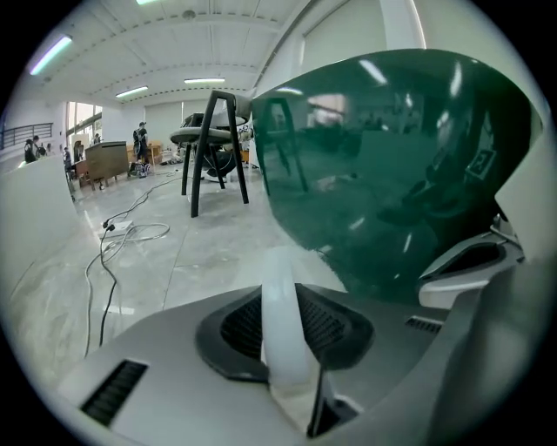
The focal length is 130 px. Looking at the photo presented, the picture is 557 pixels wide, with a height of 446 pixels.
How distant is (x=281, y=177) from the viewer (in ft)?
1.637

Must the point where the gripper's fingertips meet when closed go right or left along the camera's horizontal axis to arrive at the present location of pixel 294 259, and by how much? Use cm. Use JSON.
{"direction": "right", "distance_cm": 4.4}

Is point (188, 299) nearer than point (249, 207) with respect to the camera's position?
Yes

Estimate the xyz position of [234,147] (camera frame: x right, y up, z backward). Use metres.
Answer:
(-0.241, 0.396, -0.627)

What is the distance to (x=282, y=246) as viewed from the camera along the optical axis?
50.3 centimetres

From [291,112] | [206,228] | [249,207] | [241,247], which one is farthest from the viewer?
[249,207]

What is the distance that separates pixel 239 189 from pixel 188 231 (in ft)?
2.257

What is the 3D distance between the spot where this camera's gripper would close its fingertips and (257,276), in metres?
0.293

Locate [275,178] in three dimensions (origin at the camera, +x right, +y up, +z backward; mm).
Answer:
(-18, 186, -542)

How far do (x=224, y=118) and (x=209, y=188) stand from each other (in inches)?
23.59

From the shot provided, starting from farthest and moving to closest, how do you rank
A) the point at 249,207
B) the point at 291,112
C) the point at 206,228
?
the point at 249,207 → the point at 206,228 → the point at 291,112

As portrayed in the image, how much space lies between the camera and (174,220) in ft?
1.875

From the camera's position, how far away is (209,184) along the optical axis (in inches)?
47.47

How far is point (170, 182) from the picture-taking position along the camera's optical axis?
1227mm

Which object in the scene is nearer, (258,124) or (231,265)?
(231,265)

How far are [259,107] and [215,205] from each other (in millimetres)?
599

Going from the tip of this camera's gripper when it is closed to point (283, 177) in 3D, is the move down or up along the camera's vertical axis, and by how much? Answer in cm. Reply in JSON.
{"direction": "up", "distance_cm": 22.4}

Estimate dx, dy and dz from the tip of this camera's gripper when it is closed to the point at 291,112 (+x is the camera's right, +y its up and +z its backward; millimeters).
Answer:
(26, 385, -222)

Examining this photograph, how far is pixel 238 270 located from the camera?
0.382 meters

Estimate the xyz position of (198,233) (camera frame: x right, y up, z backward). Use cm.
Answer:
(-34.6, -5.2, -51.0)

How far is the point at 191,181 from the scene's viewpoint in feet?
4.062

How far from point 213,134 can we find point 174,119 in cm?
561.8

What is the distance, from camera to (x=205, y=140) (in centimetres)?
50.5

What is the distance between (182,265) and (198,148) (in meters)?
0.503

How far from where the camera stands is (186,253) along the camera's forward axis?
407 millimetres

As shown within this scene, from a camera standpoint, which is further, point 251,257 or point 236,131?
point 236,131

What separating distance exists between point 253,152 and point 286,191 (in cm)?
175.4
